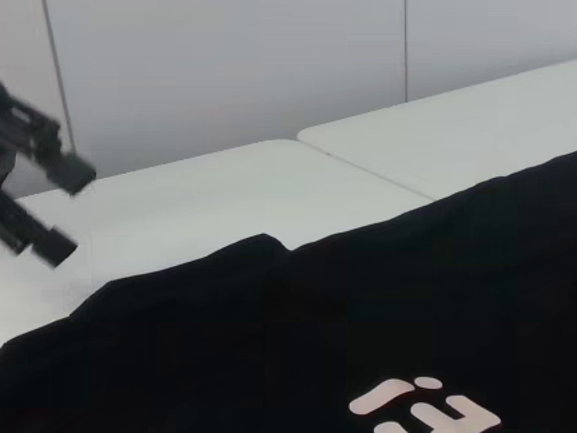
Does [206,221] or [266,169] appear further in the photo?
[266,169]

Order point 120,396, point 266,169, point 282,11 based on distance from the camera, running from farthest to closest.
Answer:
point 282,11 > point 266,169 > point 120,396

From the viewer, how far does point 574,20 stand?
1027 mm

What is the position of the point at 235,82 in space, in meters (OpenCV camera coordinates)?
(-0.057, -0.146, 0.879)

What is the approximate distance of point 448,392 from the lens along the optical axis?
40.4 centimetres

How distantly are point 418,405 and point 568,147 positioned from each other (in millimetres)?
410

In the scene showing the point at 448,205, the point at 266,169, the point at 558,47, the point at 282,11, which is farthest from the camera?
the point at 558,47

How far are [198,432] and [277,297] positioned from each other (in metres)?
0.13

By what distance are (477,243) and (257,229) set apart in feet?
0.55

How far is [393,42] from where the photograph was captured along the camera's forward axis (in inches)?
37.10

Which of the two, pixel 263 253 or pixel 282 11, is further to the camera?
pixel 282 11

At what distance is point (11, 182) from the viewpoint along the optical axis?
2.661 ft

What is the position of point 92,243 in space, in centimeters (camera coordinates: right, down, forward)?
(-15.1, 2.1, 62.3)

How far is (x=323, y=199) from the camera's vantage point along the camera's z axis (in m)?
0.67

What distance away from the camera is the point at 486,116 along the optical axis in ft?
2.75

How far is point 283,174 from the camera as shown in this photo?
2.403 ft

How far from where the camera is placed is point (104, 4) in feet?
2.62

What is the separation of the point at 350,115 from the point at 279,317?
0.51 metres

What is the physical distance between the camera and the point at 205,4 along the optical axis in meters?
0.84

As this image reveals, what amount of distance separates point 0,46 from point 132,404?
488 millimetres

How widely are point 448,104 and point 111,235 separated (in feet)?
1.41

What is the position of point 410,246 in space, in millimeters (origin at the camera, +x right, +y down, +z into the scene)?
(84, 21, 557)

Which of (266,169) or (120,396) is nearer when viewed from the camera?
(120,396)
